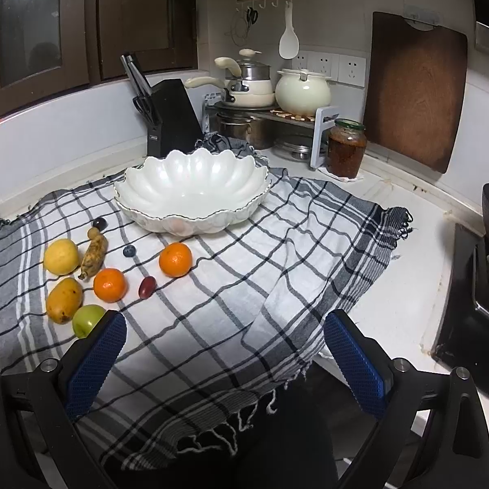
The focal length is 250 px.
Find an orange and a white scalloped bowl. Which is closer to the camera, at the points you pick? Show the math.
Orange: at (176, 261), depth ~ 32.0 cm
White scalloped bowl: at (183, 195), depth ~ 50.8 cm
Comparison: 32.0 < 50.8
Closer: orange
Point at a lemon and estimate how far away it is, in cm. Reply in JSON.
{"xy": [61, 255], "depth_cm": 31.5}
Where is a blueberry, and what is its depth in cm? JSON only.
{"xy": [99, 222], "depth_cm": 42.0}
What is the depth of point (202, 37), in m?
0.67
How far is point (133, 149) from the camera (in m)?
0.70
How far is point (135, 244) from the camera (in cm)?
39.6
